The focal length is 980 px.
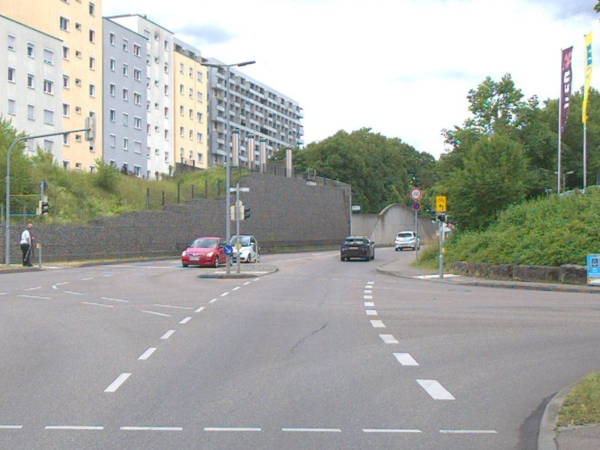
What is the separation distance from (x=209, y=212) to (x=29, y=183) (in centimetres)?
2078

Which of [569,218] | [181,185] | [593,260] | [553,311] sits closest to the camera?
[553,311]

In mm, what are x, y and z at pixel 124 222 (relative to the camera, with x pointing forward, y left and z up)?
(58123, 10537, 154)

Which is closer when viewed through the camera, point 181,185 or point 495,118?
point 495,118

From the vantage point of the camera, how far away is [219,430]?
27.9 ft

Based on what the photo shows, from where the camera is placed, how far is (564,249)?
127 feet

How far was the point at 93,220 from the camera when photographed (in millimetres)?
55825

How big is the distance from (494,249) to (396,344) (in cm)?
2675

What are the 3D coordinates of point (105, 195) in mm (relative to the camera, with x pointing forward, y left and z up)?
(62174, 12515, 1824)

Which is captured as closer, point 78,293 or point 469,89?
point 78,293

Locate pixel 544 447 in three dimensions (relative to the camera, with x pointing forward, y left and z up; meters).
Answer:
(7.98, -1.97, -1.71)

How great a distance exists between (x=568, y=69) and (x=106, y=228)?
26220mm

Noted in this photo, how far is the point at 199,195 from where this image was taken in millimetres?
72868

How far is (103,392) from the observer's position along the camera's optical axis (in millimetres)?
10322

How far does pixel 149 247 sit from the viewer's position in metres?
60.9

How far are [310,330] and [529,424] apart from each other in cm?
961

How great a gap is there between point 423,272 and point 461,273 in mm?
1688

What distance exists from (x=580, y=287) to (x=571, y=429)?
28.2 meters

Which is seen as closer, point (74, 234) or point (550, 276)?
point (550, 276)

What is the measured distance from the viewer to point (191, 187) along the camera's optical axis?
7523 cm

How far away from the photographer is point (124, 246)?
57.7 metres

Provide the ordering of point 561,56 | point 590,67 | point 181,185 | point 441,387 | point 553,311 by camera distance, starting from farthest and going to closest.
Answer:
point 181,185 → point 561,56 → point 590,67 → point 553,311 → point 441,387

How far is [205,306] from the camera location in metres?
24.1
